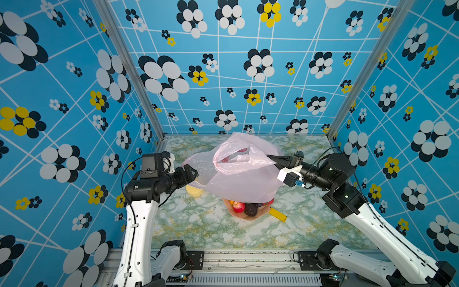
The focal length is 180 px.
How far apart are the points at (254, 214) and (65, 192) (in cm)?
71.0
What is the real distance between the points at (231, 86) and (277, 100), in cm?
29.8
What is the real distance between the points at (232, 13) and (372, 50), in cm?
68.0
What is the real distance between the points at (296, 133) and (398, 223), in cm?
71.9
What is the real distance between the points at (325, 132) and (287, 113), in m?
0.33
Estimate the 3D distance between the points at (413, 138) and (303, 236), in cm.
59.6
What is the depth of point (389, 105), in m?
0.79
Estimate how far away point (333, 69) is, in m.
0.91
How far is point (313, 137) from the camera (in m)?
1.22
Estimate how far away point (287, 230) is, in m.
0.84
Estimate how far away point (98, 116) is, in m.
0.70
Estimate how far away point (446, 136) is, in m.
0.57
